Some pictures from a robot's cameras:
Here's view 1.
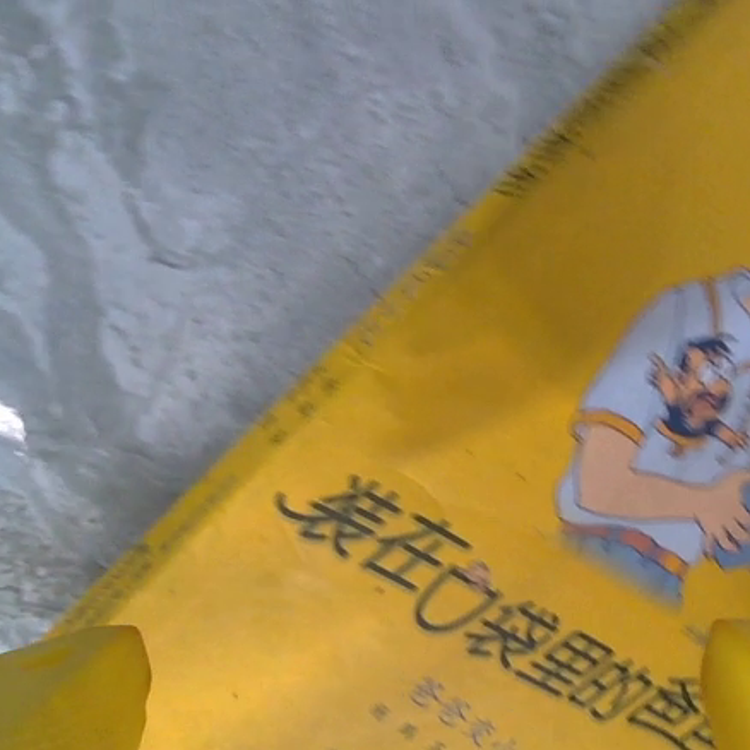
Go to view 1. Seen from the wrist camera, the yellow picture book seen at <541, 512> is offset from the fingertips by 2 centimeters right.
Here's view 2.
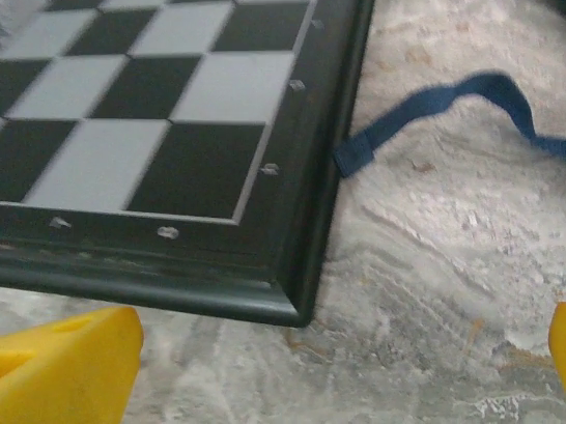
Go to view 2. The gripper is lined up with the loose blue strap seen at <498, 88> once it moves 6 centimeters right and 3 centimeters up.
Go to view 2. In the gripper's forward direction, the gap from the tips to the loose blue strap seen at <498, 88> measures 10 centimeters.
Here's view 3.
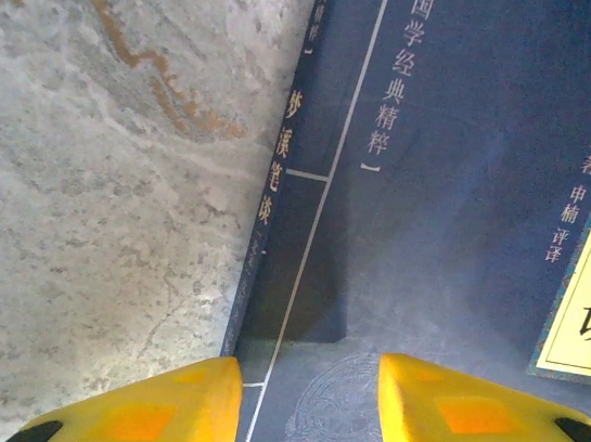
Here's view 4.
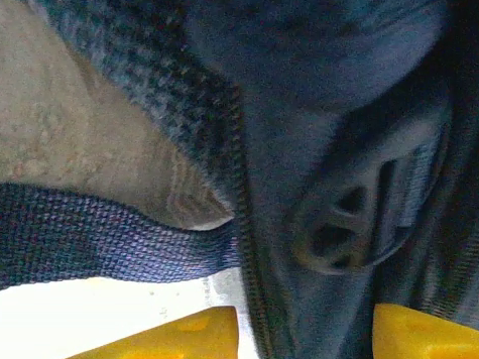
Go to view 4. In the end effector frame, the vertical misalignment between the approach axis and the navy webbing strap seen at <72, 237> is 2 centimeters up.
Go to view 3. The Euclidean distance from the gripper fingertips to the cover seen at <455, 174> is 6 centimeters.
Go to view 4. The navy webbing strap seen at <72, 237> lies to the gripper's left.
